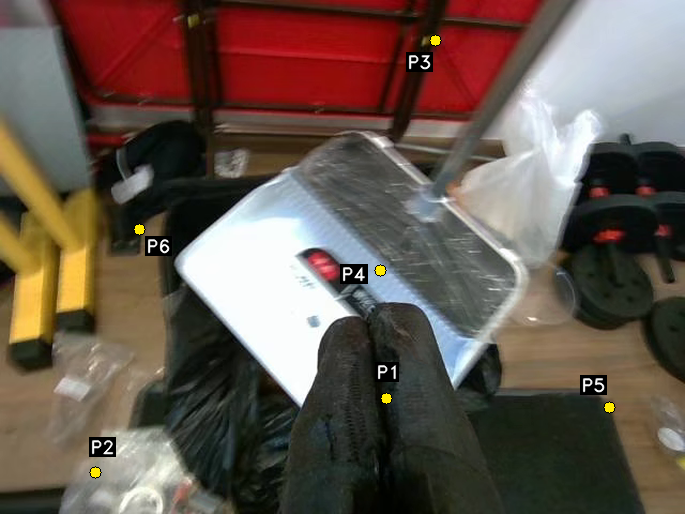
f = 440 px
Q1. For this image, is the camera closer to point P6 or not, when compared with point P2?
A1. no

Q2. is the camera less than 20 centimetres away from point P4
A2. no

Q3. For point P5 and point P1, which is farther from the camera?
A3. point P5

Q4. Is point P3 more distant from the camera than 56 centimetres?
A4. yes

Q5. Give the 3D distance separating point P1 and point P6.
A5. roughly 98.6 centimetres

